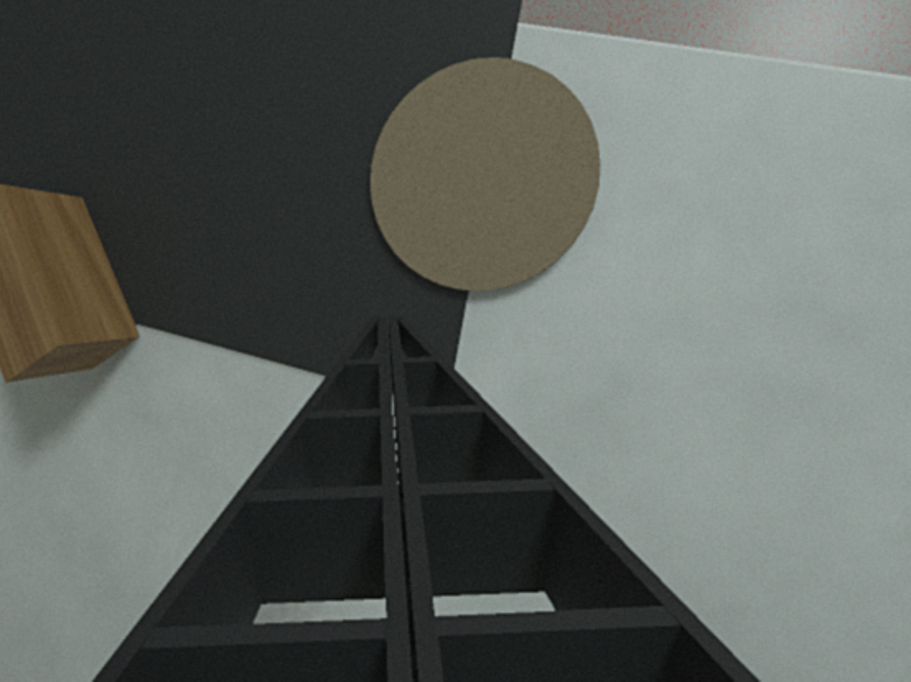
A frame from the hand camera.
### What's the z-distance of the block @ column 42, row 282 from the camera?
285 mm

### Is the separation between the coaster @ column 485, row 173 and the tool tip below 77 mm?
No

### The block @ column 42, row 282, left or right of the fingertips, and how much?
Left 166 mm

